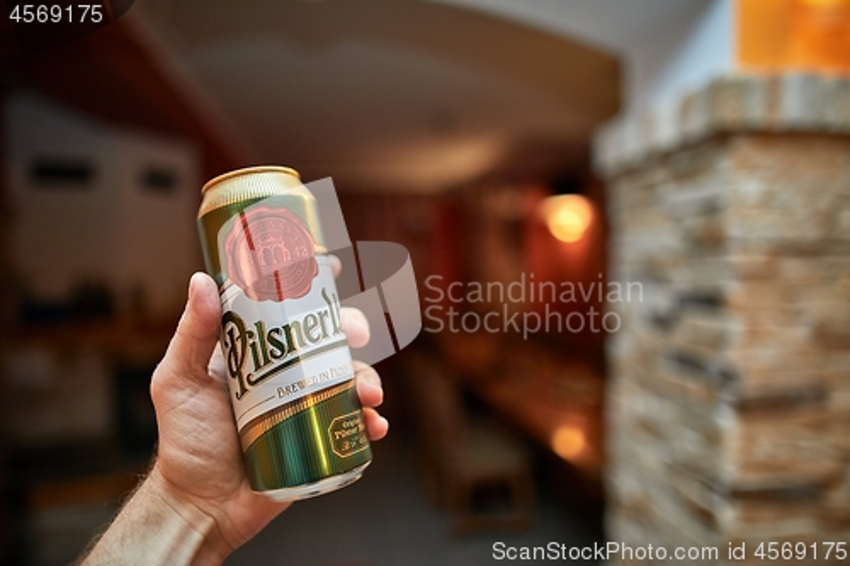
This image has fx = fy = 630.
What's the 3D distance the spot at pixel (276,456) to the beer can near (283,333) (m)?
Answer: Around 0.062 meters.
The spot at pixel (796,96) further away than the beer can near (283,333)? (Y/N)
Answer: Y.
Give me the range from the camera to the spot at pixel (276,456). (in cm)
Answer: Around 31.6 centimeters.
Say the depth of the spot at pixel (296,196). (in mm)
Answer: Around 323 millimeters.
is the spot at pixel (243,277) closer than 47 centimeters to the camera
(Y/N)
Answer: Y.
